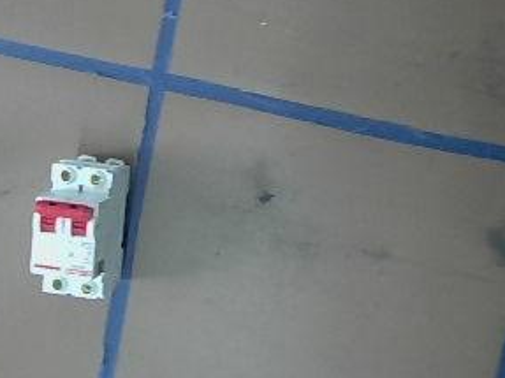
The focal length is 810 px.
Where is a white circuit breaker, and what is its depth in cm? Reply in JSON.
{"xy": [78, 217], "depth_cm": 44.8}
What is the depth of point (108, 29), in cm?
50.3
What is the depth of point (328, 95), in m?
0.49
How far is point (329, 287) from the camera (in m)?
0.50
